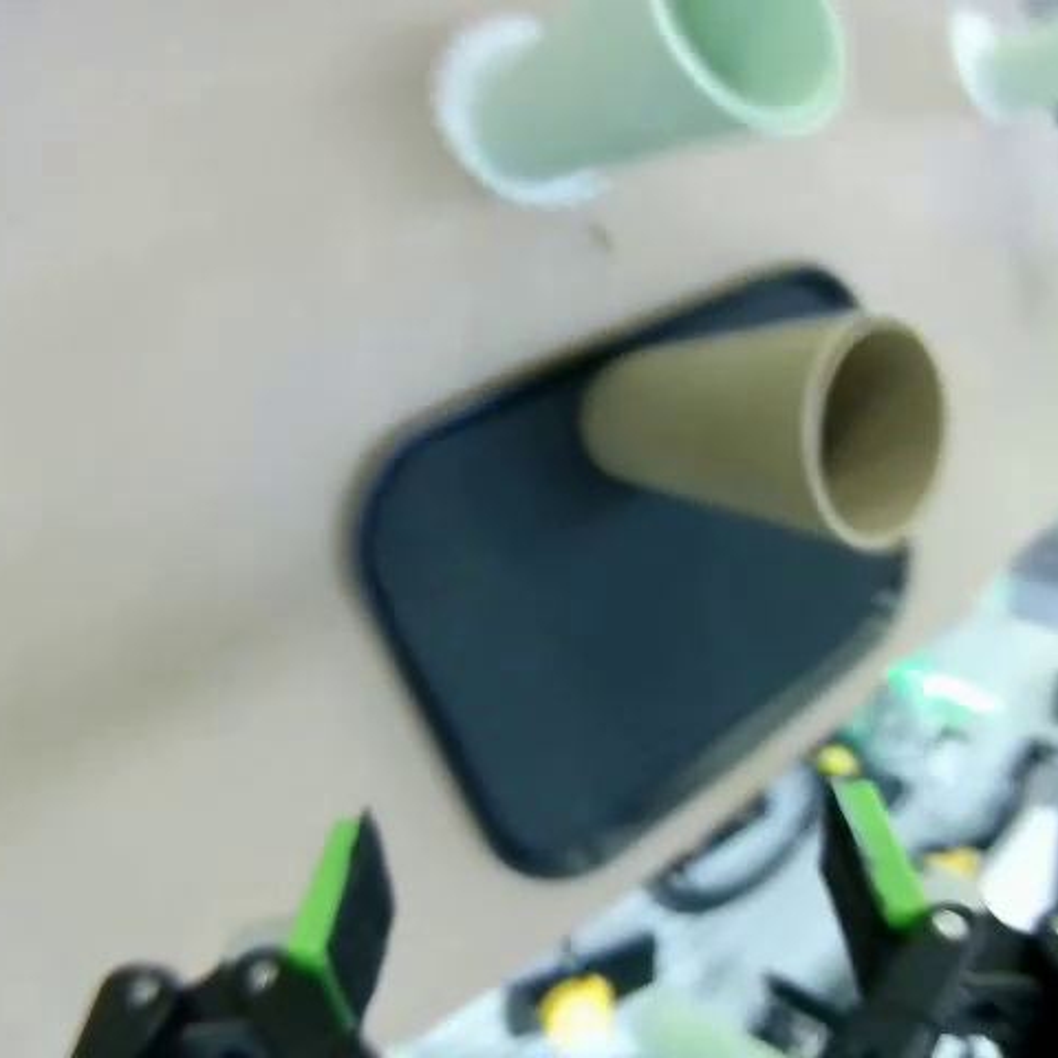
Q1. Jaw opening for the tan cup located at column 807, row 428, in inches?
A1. 2.9 in

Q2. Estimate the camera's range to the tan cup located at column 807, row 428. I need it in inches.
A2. 10.2 in

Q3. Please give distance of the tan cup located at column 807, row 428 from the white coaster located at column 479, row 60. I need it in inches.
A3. 9.2 in

